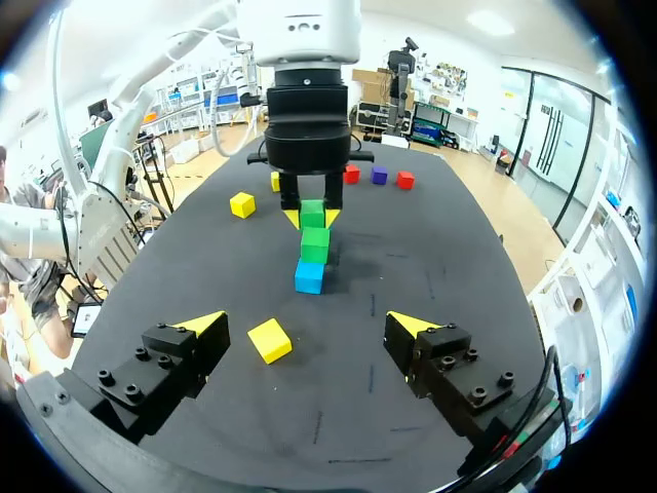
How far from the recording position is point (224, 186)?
17.37 inches

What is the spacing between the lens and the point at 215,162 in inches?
94.23

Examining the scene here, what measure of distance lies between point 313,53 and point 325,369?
0.275 metres

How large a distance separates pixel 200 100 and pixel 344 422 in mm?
5111

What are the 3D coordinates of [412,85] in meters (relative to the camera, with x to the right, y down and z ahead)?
(1.967, -3.081, 3.230)

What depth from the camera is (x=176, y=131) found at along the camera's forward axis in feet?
11.417

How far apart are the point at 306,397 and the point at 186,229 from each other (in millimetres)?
322

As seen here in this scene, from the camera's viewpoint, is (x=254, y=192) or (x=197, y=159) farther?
(x=197, y=159)

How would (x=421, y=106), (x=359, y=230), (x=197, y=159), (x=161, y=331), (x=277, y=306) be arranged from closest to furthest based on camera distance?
(x=161, y=331), (x=277, y=306), (x=359, y=230), (x=197, y=159), (x=421, y=106)

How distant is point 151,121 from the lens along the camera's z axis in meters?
1.911

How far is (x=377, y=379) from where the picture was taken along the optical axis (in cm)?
17.7

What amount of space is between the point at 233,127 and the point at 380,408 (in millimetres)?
4555

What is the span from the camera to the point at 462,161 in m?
2.853

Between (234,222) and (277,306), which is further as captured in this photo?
(234,222)

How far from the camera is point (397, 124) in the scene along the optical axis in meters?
2.224

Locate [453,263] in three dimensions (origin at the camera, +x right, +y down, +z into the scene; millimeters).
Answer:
(219, 39, 290)

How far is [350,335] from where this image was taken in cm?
21.5

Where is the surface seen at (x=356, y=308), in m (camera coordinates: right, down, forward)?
(0.049, 0.081, 0.240)

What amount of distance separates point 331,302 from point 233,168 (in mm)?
427

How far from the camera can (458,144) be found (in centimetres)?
337.5

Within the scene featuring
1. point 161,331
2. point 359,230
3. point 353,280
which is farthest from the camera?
point 359,230

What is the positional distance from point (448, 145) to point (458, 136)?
0.356m
